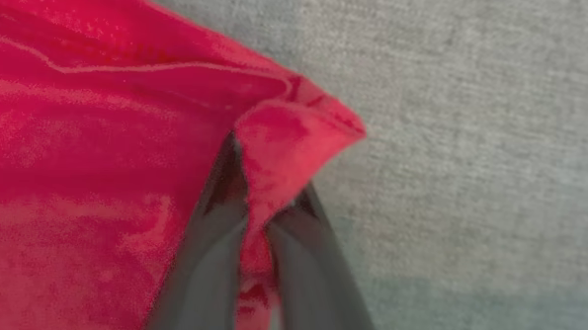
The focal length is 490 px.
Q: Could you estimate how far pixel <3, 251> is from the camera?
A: 102 mm from the camera.
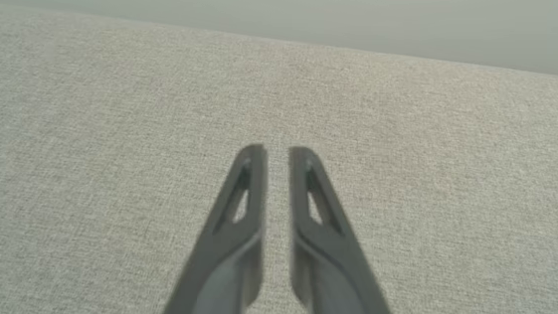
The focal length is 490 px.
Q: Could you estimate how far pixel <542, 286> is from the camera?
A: 266 mm from the camera.
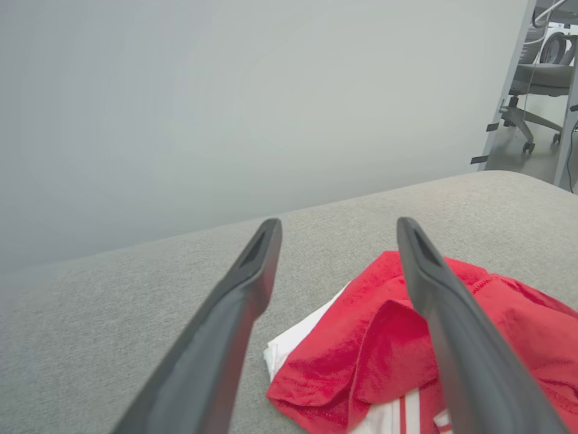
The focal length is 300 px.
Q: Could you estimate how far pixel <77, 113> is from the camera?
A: 482 mm from the camera.
